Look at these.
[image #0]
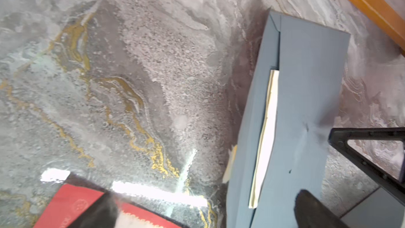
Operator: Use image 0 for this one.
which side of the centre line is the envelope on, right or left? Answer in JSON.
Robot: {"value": "right"}
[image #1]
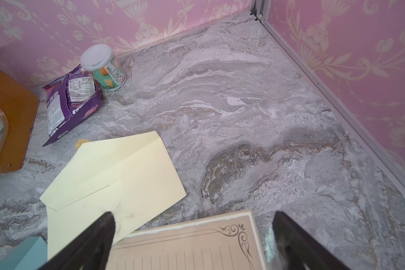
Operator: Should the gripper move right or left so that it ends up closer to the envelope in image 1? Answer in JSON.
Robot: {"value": "left"}
